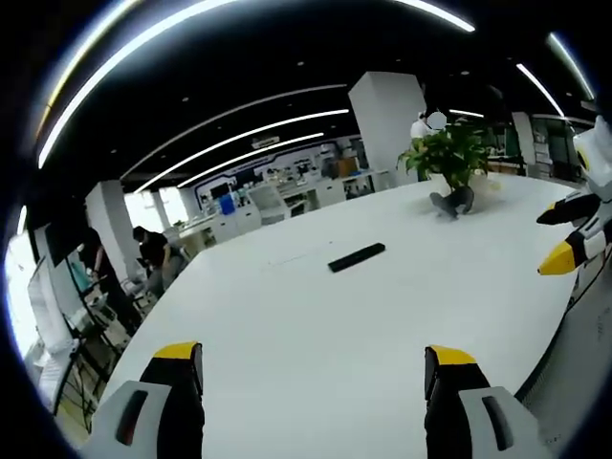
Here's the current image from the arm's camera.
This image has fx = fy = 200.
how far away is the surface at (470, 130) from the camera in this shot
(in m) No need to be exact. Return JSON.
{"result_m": 0.48}
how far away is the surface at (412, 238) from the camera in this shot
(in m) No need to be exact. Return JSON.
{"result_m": 0.50}
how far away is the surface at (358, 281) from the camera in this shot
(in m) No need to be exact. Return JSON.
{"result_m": 0.40}
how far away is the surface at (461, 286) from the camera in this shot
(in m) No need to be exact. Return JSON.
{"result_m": 0.28}
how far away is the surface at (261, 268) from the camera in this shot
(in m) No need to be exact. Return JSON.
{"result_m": 0.60}
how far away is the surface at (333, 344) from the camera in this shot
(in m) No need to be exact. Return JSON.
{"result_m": 0.27}
